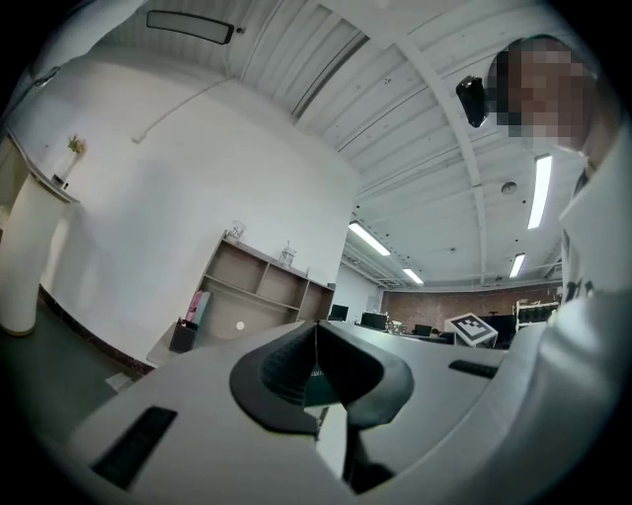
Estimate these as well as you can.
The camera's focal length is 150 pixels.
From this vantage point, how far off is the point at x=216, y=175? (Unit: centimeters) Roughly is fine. 86 centimeters
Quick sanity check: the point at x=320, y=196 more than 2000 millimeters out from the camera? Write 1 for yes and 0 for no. 0
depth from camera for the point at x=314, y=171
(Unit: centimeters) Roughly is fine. 141 centimeters
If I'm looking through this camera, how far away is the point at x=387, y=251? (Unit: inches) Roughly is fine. 109 inches
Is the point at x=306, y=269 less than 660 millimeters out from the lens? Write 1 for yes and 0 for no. 0
